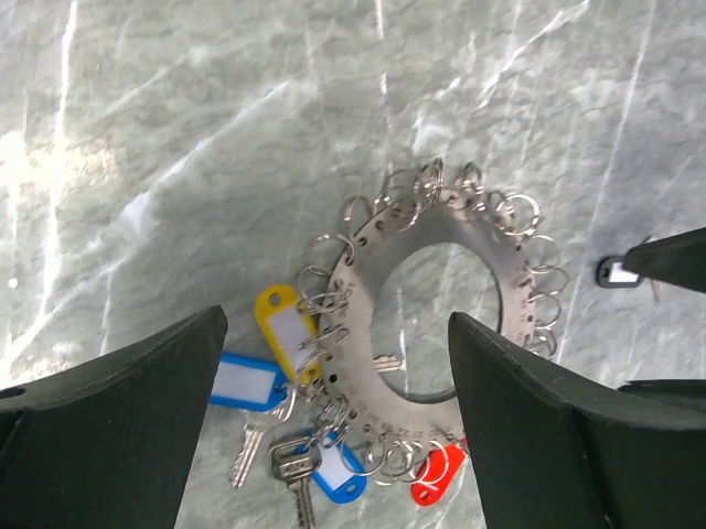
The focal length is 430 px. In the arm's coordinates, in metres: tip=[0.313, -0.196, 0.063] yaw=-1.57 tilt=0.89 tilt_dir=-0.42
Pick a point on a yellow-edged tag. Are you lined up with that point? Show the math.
Yellow-edged tag: at (285, 327)
Going straight down, the gripper lands at: (288, 296)
Error right in the image ≈ -0.002 m
Error up in the image ≈ -0.014 m
Image right, in the arm's axes = (cos(yaw), sin(yaw)) = (cos(-1.57), sin(-1.57)) = (0.001, -1.000)
Image up, in the arm's axes = (-sin(yaw), cos(yaw)) = (1.000, 0.001)
Move = error right * image right + error up * image up = -0.002 * (0.001, -1.000) + (-0.014) * (1.000, 0.001) = (-0.014, 0.002) m
Target = tip + move = (0.313, -0.196) + (-0.014, 0.002) = (0.299, -0.194) m
Length of the move = sqrt((-0.014)^2 + 0.002^2) = 0.014 m
Lined up (within 0.02 m)? 0.014 < 0.02, so yes
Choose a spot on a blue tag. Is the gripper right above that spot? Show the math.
Blue tag: at (246, 382)
Going straight down, the gripper lands at: (288, 296)
Error right in the image ≈ -0.019 m
Error up in the image ≈ -0.037 m
Image right, in the arm's axes = (cos(yaw), sin(yaw)) = (cos(-1.57), sin(-1.57)) = (0.001, -1.000)
Image up, in the arm's axes = (-sin(yaw), cos(yaw)) = (1.000, 0.001)
Move = error right * image right + error up * image up = -0.019 * (0.001, -1.000) + (-0.037) * (1.000, 0.001) = (-0.037, 0.019) m
Target = tip + move = (0.313, -0.196) + (-0.037, 0.019) = (0.276, -0.177) m
Length of the move = sqrt((-0.037)^2 + 0.019^2) = 0.042 m
Lined up (within 0.02 m)? 0.042 >= 0.02, so no
